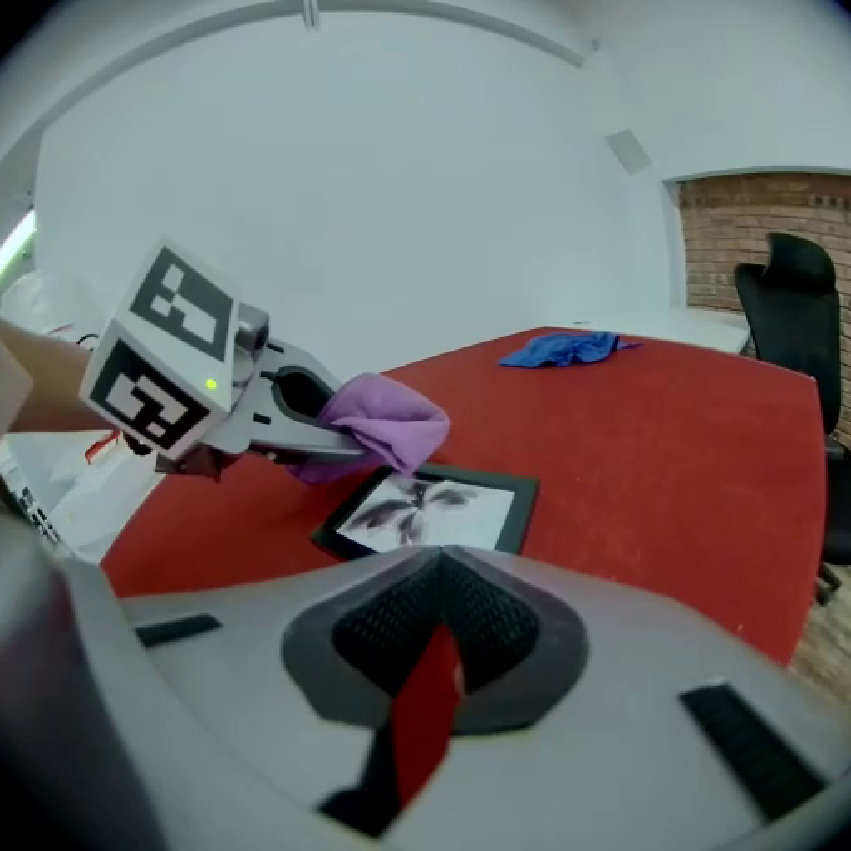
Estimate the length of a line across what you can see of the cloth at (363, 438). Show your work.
True size ≈ 8.9 cm
Edges: (319, 414), (416, 467)
Apparent size = √((416 − 319)² + (467 − 414)²) = 111 px
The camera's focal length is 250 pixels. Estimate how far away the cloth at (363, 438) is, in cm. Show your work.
Distance = focal length × true size ÷ apparent size = 250 × 8.9 ÷ 111 = 20.0 cm
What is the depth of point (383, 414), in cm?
20.1
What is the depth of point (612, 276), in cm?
89.6
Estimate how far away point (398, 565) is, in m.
0.083
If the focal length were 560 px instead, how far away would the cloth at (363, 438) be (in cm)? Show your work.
Distance = focal length × true size ÷ apparent size = 560 × 8.9 ÷ 111 = 44.9 cm
